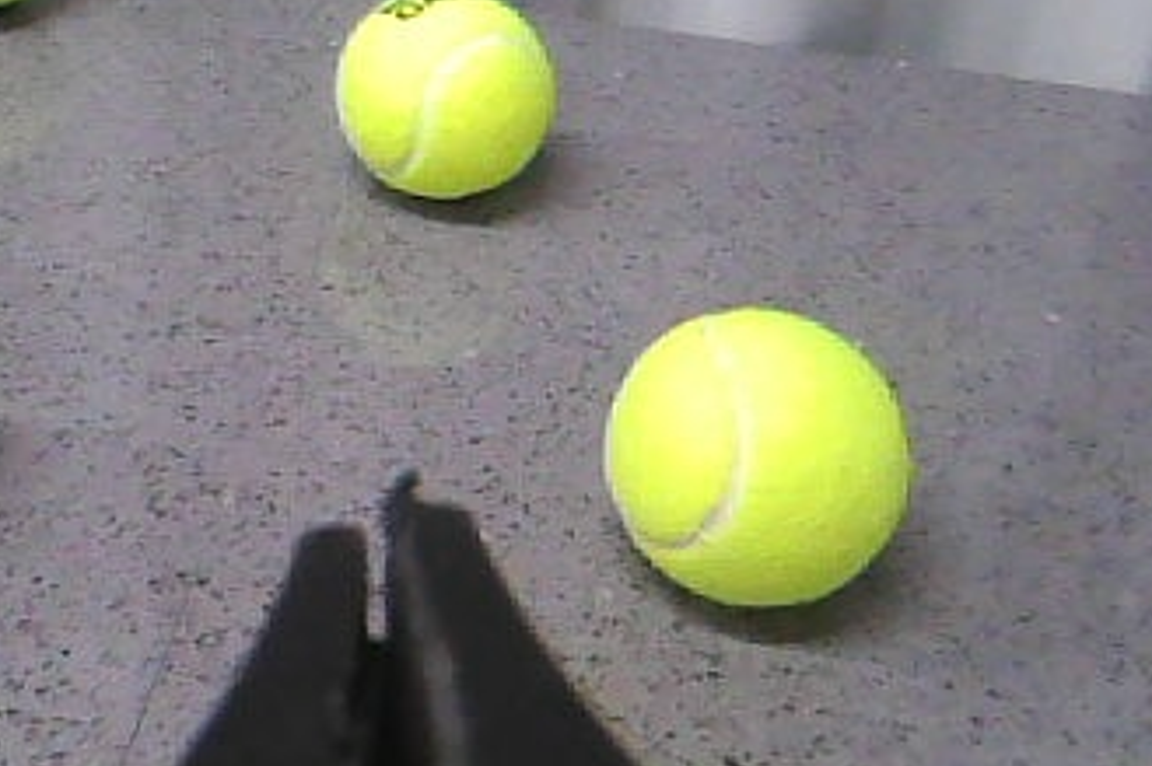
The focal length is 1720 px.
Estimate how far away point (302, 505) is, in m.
0.419
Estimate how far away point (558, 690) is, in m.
0.089
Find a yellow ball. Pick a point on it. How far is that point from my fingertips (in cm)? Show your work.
Where the fingertips would meet: at (400, 645), depth ≈ 11.7 cm
Yellow ball: at (754, 456), depth ≈ 36.8 cm
Forward = object depth - fingertip depth = 36.8 - 11.7 = 25.1 cm
Right of the fingertips ≈ 8.2 cm
Down from the fingertips ≈ 2.9 cm
Distance = sqrt(forward^2 + right^2 + down^2) = sqrt(25.1^2 + 8.2^2 + 2.9^2) = 26.6 cm
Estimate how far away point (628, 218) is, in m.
0.547
